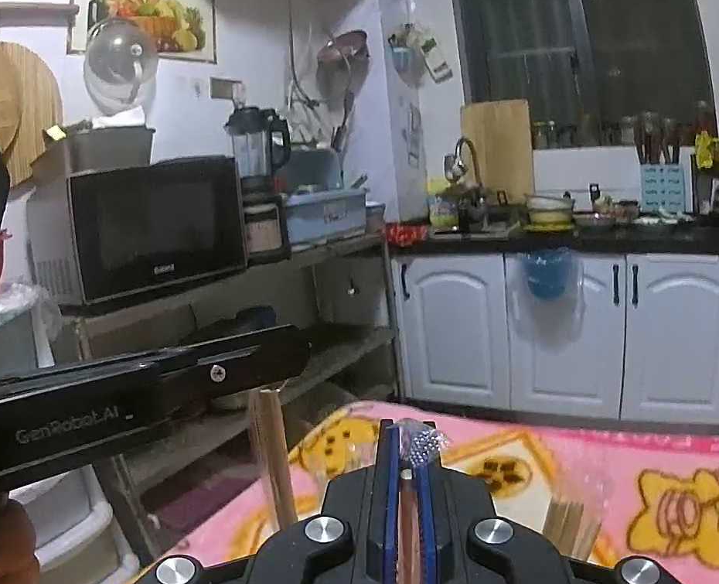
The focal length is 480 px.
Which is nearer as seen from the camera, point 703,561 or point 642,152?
point 703,561

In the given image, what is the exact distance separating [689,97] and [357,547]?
218.5 centimetres

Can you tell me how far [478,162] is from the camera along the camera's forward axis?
1.989m

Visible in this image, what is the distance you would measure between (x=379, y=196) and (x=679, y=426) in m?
1.514

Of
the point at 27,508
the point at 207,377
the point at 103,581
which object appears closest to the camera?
the point at 207,377

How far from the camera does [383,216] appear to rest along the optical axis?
1866mm

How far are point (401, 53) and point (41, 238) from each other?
1.660 meters

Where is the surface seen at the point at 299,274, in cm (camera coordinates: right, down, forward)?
(-24.3, -7.0, 191.3)

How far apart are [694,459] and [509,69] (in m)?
2.065

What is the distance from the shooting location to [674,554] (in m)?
0.346

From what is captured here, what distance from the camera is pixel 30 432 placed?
0.077 meters

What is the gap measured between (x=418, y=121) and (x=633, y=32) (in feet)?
3.651

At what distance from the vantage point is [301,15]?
1.806 m

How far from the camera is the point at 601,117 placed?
70.45 inches

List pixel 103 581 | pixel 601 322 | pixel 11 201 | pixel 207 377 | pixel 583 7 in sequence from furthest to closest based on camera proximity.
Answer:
pixel 583 7 → pixel 601 322 → pixel 11 201 → pixel 103 581 → pixel 207 377

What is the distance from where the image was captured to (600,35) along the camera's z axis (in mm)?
1727

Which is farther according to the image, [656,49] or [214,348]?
[656,49]

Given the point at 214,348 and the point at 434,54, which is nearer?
the point at 214,348

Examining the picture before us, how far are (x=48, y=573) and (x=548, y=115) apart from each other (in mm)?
2421

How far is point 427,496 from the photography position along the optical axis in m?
0.090

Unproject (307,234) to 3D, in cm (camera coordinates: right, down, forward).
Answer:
(-16.5, -18.0, 148.5)

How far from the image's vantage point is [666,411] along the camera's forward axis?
1.338 m

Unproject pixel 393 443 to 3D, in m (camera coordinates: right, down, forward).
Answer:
(0.008, 0.036, 0.109)
